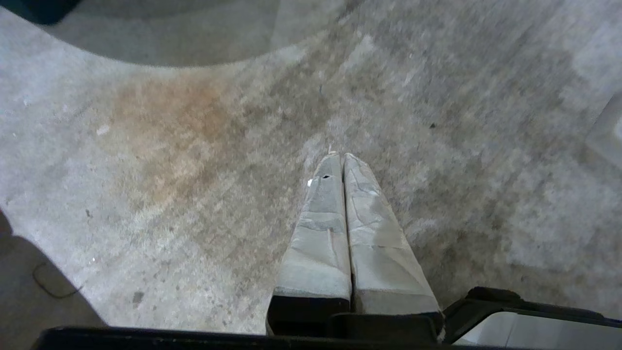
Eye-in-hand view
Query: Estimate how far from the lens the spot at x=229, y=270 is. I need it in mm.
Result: approximately 601 mm
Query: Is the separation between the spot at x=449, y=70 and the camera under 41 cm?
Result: no
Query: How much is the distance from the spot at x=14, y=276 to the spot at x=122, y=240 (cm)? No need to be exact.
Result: approximately 20 cm
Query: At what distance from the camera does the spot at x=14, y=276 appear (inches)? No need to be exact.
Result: approximately 23 in
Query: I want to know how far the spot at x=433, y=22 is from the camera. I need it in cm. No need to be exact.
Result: approximately 70 cm
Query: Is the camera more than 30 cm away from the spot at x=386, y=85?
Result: yes
